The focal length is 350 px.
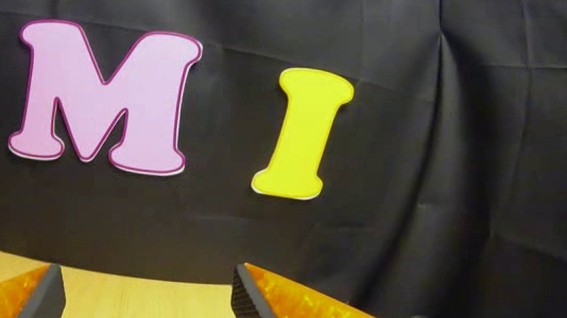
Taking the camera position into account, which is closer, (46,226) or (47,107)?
(47,107)

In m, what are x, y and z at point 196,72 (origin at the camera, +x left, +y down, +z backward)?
(0.158, -0.185, -0.606)

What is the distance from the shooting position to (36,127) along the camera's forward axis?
515mm

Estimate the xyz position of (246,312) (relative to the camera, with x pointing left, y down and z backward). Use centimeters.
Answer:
(0.8, 6.7, -12.1)

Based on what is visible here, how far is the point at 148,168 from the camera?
0.625 m

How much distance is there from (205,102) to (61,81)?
0.927ft

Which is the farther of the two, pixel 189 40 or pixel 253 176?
pixel 253 176

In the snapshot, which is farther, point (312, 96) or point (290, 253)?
point (290, 253)

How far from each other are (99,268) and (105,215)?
6.71 inches

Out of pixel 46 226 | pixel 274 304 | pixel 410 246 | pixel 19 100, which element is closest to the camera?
pixel 274 304

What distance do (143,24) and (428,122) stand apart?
0.719 metres

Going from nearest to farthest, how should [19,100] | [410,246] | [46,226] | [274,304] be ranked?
[274,304], [19,100], [46,226], [410,246]

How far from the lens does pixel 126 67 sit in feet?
1.806

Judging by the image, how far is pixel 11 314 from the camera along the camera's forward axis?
0.246ft

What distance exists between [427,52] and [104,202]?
86.0cm

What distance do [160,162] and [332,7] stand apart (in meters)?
0.521

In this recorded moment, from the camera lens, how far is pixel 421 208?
80.4 cm

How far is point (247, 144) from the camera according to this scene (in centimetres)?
68.3

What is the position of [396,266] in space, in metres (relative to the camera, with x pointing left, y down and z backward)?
(-0.309, 0.301, -0.794)

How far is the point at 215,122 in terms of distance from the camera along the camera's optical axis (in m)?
0.646

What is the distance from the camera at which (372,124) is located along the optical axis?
770mm

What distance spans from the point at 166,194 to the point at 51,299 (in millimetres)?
577

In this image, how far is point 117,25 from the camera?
0.522 meters
